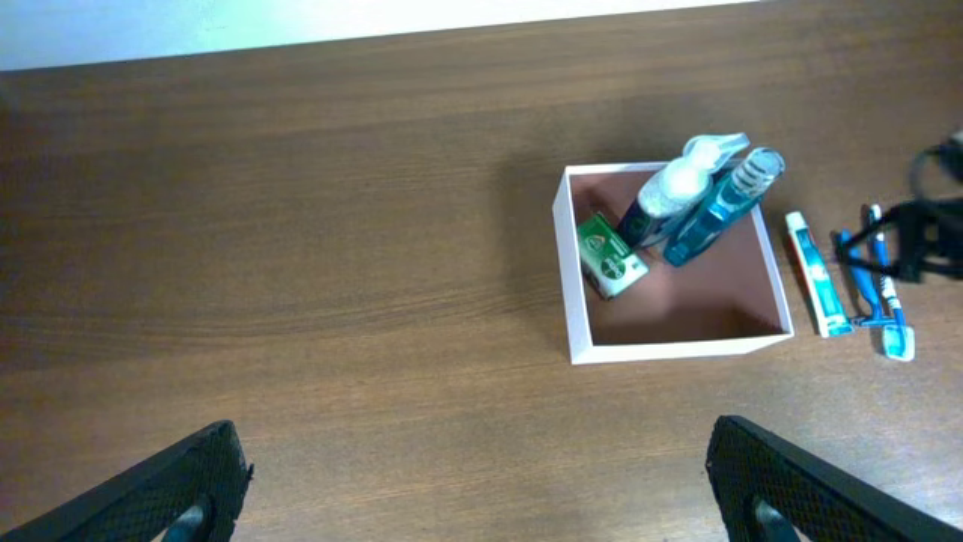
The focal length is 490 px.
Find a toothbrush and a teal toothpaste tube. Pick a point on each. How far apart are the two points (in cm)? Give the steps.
Toothbrush: at (897, 333), depth ≈ 53.3 cm
Teal toothpaste tube: at (834, 324), depth ≈ 53.8 cm
Offset across the image ≈ 6.8 cm
Depth offset = 53.8 − 53.3 = 0.5 cm
Straight-line distance = √(offset across the image² + depth offset²) = √(6.8² + 0.5²) = 6.8 cm
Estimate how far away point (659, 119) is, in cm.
64.0
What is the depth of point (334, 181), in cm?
60.7
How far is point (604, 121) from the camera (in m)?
0.639
